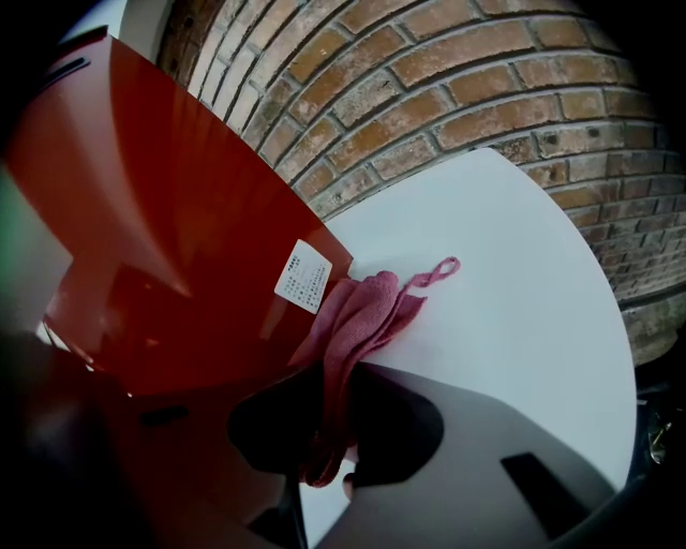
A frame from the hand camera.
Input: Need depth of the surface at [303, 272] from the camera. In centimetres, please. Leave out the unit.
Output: 12.4
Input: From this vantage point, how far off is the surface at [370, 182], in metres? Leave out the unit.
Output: 0.301
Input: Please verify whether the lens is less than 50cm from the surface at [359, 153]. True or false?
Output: True.
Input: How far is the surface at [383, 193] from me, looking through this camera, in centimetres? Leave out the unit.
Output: 30.0
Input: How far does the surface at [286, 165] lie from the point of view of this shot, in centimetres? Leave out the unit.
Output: 31.7
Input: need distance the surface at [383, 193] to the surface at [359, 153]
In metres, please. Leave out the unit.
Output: 0.091
